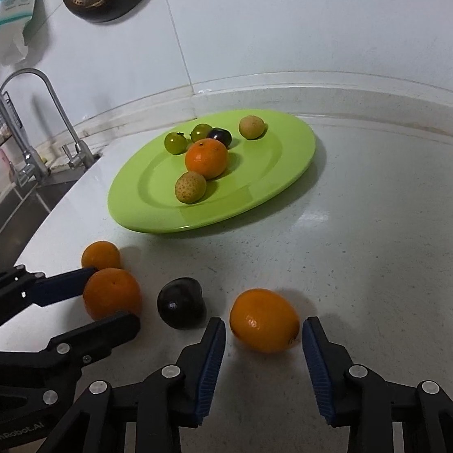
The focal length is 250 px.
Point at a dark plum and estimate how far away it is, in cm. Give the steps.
Position in the image: (180, 302)
Edge pixels: (174, 279), (187, 329)
Apparent span = √((187 - 174)² + (329 - 279)²) = 52 px
Actual span ≈ 2.8 cm
Distance = focal length × actual span / apparent span = 250 × 2.8 / 52 = 13.5 cm
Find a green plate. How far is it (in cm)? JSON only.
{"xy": [280, 171], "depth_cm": 19.4}
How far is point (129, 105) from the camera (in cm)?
35.1
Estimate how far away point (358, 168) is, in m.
0.209
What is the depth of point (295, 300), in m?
0.143
